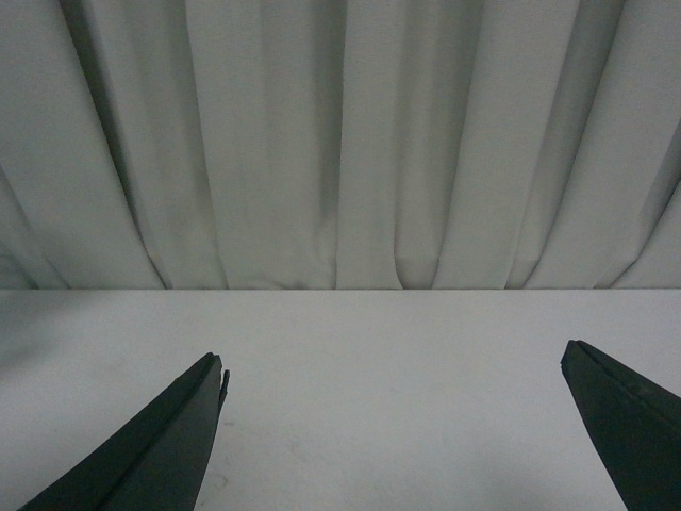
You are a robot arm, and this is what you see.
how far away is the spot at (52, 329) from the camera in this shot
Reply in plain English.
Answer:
The camera's distance to the spot at (52, 329) comes out to 0.506 m.
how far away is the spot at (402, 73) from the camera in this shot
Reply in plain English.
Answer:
The camera's distance to the spot at (402, 73) comes out to 0.396 m.
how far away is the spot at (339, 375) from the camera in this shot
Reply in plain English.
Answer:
The camera's distance to the spot at (339, 375) comes out to 0.443 m.
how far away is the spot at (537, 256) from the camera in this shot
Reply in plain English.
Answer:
The camera's distance to the spot at (537, 256) comes out to 0.529 m.
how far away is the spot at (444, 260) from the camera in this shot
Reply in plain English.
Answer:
The camera's distance to the spot at (444, 260) comes out to 0.526 m.
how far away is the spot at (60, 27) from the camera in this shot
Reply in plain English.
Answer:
The camera's distance to the spot at (60, 27) comes out to 0.380 m.
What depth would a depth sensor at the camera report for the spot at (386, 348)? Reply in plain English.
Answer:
From where the picture was taken, the spot at (386, 348) is about 0.477 m away.
